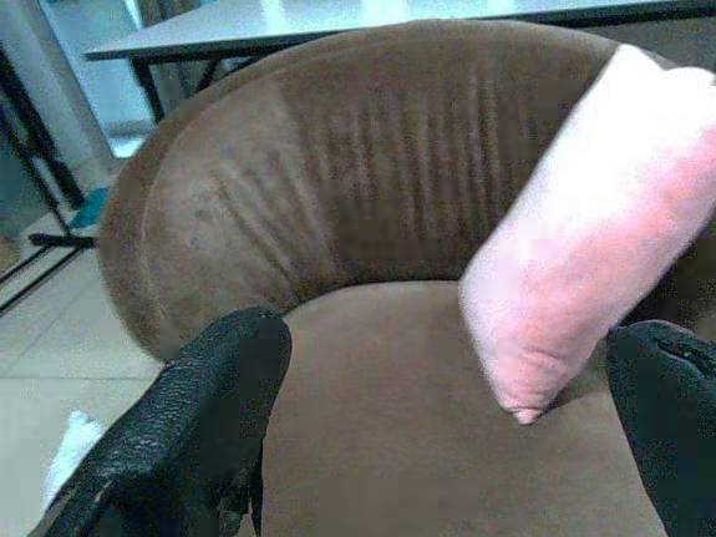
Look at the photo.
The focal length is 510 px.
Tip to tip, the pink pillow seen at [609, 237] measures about 37.9 cm.
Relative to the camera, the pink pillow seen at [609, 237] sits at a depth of 48.4 cm.
